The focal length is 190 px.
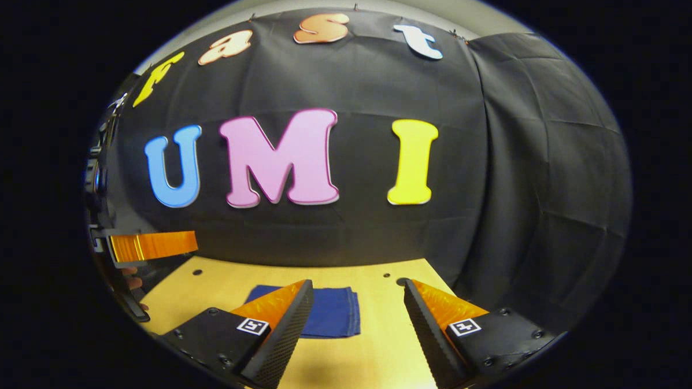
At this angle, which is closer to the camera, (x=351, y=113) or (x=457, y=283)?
(x=351, y=113)

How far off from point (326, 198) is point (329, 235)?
0.484ft

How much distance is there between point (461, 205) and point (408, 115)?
1.375 ft

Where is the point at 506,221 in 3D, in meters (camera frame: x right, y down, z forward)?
(0.613, 0.108, 0.504)

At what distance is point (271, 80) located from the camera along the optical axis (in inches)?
17.34

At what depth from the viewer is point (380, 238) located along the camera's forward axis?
2.010 ft

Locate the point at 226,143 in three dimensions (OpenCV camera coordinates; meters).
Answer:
(-0.381, -0.188, 0.479)

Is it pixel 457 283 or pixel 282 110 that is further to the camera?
pixel 457 283

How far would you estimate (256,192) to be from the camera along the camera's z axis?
20.72 inches

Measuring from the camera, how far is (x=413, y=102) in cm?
49.8

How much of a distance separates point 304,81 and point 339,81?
0.107 meters

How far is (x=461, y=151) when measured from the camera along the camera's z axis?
0.550m

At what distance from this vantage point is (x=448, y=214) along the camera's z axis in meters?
0.611

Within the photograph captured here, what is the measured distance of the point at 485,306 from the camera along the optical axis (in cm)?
50.6

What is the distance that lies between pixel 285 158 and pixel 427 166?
1.439ft

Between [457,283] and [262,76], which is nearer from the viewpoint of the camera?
[262,76]

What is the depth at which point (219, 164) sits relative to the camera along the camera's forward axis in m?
0.494

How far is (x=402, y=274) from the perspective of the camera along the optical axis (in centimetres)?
59.5

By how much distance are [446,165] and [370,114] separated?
0.316 metres

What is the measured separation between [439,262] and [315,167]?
669 mm

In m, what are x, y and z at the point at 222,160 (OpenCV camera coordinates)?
(-0.397, -0.126, 0.492)
